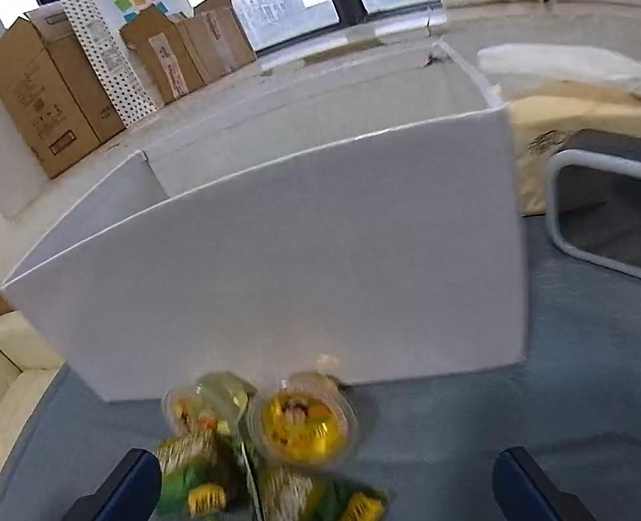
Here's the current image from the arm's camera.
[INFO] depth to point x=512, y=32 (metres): 0.330
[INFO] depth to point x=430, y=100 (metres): 0.292
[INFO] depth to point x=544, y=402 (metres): 0.148
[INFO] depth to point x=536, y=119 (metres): 0.216
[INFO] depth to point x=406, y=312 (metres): 0.160
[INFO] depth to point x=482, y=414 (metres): 0.156
